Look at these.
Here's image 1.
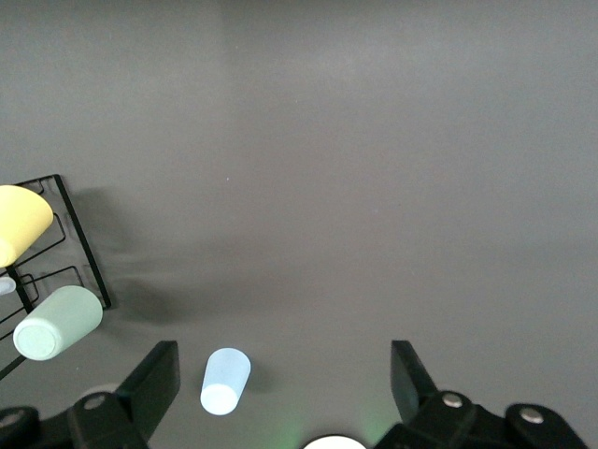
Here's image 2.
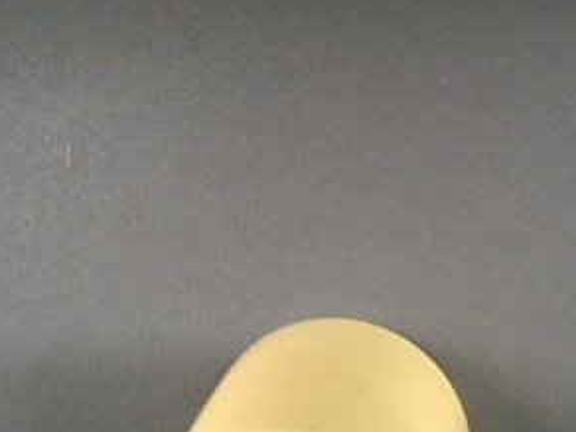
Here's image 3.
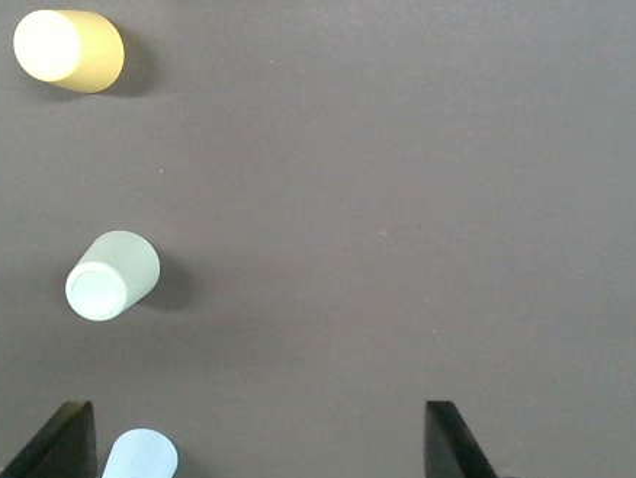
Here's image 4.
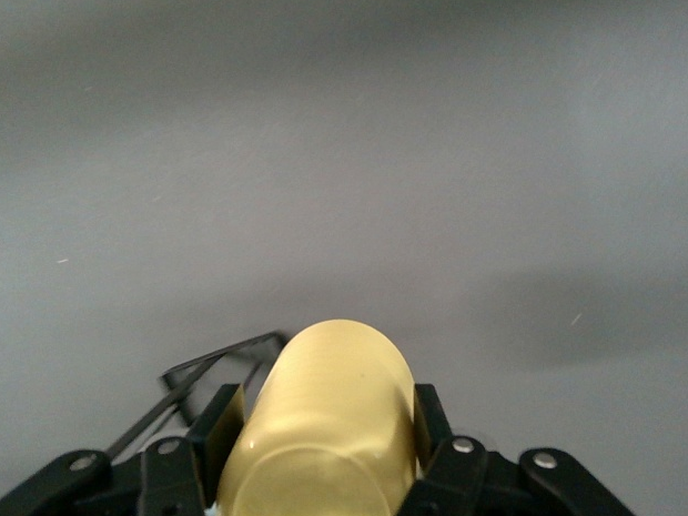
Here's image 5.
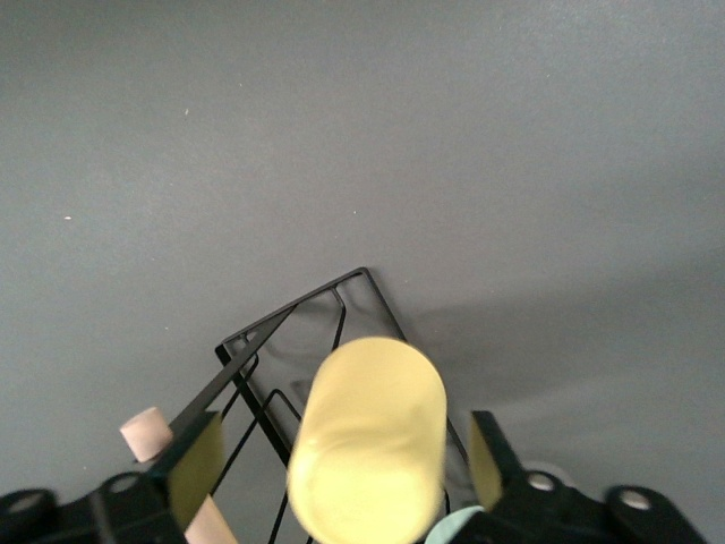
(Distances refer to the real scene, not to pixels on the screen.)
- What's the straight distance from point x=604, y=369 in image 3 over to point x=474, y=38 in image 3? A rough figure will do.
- 0.38 meters
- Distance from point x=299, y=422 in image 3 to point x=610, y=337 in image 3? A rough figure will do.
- 0.35 meters
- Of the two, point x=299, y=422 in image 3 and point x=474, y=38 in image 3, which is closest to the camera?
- point x=474, y=38 in image 3
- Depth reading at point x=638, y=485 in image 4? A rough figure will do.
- 0.37 meters
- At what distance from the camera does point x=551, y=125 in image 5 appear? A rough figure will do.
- 0.28 meters
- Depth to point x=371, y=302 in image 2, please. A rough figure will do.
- 0.21 meters
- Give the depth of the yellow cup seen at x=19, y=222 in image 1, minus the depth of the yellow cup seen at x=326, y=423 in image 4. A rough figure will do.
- 0.31 meters
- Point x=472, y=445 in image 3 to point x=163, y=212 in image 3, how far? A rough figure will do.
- 0.48 meters
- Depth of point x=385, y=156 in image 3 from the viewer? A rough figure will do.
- 0.56 meters
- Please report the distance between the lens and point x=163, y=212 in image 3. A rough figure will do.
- 0.56 meters
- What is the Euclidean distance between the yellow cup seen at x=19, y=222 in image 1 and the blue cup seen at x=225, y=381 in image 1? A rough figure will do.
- 0.35 meters
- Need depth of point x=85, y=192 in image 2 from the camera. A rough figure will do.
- 0.22 meters
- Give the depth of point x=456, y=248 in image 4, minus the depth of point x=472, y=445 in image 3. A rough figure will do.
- 0.22 meters
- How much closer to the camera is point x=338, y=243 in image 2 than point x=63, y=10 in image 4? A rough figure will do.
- 0.15 meters
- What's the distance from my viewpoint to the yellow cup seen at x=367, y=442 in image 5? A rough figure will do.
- 0.16 meters
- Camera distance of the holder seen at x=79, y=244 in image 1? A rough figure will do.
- 0.57 meters
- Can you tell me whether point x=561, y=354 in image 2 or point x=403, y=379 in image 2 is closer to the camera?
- point x=403, y=379 in image 2
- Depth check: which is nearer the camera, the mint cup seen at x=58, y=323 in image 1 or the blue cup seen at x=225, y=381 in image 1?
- the mint cup
